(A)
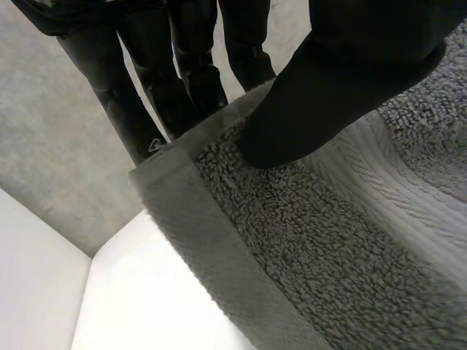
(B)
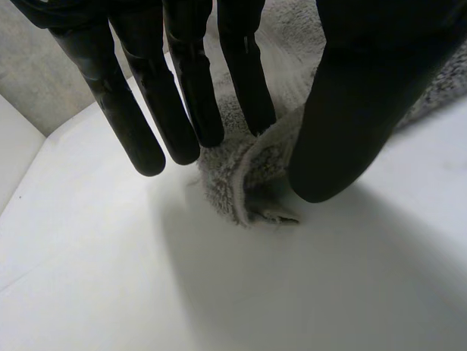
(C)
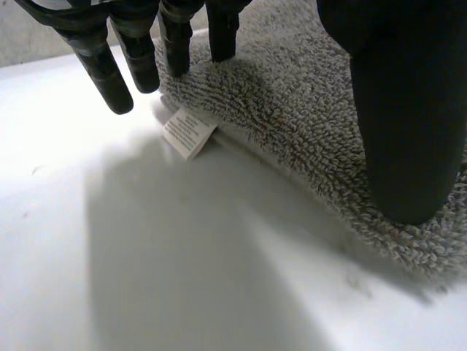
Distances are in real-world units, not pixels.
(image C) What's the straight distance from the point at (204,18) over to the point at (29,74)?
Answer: 38.3 centimetres.
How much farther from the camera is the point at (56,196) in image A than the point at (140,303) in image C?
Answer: 36.7 centimetres.
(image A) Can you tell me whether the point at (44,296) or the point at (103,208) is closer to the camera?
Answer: The point at (44,296).
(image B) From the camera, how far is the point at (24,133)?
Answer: 58.4 centimetres.
